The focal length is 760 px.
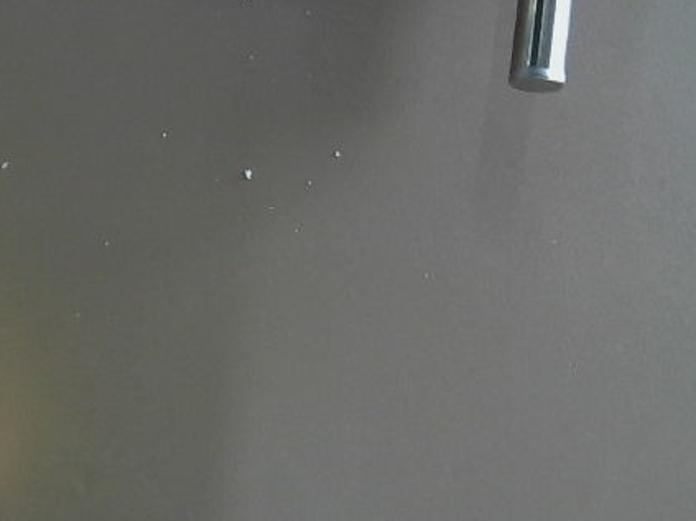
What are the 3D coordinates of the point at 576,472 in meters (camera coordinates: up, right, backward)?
(-0.090, 0.097, -0.327)

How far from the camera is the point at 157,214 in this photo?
314 mm

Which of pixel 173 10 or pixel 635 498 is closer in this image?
pixel 173 10

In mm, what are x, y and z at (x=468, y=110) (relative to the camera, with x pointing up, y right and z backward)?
(62, 50, -312)

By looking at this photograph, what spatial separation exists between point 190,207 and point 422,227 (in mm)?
96

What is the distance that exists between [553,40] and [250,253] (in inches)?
5.74

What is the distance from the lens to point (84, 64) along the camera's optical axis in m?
0.308

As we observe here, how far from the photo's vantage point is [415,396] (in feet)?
1.059

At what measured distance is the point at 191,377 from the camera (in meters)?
0.321

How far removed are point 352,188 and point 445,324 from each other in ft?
0.226

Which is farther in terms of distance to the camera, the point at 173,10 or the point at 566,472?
the point at 566,472

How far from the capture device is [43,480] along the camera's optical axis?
32.4 centimetres

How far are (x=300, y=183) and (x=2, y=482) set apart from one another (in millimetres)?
176

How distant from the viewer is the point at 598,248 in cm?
31.8

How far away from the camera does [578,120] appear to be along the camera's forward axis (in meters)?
0.313

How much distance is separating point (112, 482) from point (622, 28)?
28.5cm

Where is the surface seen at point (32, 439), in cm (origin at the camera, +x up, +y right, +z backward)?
(-7.4, -13.1, -32.2)

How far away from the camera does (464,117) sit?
312 mm

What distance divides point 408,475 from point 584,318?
0.327 ft

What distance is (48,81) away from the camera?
1.012ft
